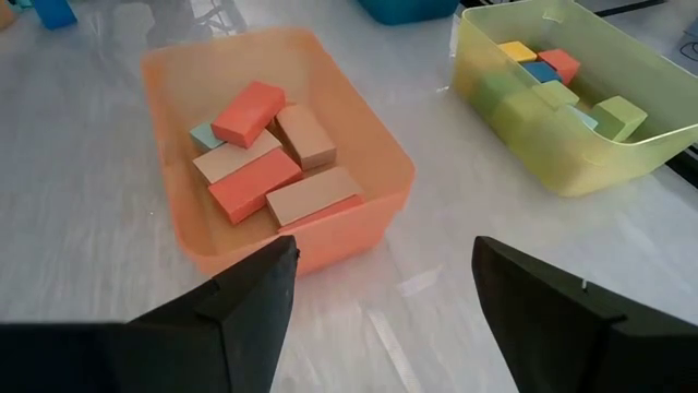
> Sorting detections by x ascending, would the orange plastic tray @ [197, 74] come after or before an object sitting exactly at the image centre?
Before.
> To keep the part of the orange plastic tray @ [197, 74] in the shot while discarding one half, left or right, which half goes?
Right.
